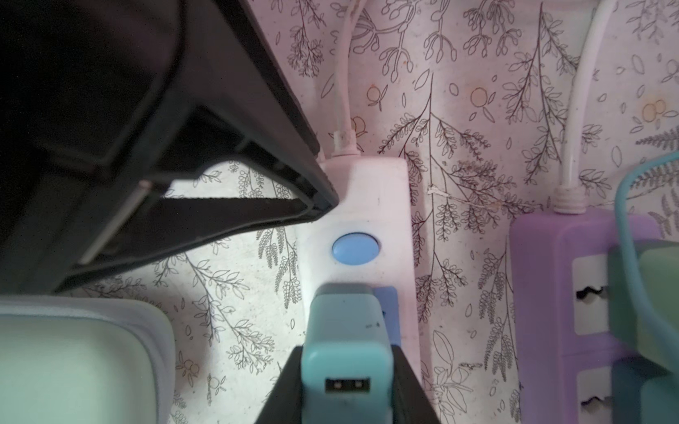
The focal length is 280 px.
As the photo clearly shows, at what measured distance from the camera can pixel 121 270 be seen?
0.231 ft

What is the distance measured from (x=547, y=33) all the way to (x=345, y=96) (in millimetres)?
109

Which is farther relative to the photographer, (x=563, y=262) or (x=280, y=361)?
(x=280, y=361)

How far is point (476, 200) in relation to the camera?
0.145m

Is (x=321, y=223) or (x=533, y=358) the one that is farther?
(x=533, y=358)

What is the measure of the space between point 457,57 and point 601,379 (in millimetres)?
158

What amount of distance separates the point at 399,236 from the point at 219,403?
133 millimetres

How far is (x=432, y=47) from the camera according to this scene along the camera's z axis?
13.7cm

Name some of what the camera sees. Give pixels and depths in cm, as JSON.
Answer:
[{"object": "white power strip", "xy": [364, 197], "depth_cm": 11.5}, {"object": "round blue button", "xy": [355, 248], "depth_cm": 11.4}, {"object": "plug", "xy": [346, 367], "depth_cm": 7.6}]

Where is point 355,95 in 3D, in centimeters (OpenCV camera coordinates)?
(0.9, -5.6, 13.9)

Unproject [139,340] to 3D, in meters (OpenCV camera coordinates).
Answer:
(-0.084, 0.051, 0.121)

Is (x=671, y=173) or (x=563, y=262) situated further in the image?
(x=671, y=173)

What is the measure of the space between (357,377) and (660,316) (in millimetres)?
115

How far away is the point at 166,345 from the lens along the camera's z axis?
0.134 m

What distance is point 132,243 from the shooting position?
0.068m

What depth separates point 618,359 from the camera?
4.83 inches

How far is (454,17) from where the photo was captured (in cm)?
13.5

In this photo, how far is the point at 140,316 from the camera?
0.127 m
